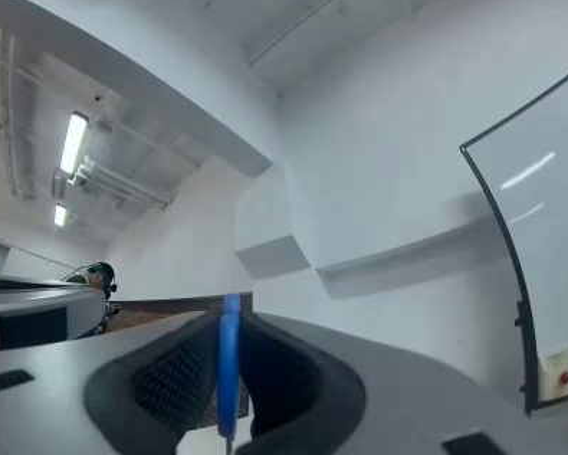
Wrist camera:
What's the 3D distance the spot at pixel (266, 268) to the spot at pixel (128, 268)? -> ~2.93 m
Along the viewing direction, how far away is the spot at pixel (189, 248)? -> About 1.98 m.
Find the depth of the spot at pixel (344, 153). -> It's about 1.24 m away.
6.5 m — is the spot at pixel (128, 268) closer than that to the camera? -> yes
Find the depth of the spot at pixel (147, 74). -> Its depth is about 0.69 m.
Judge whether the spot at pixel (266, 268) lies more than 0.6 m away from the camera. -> yes
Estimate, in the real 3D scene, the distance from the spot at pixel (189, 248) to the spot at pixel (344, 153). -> 1.61 m
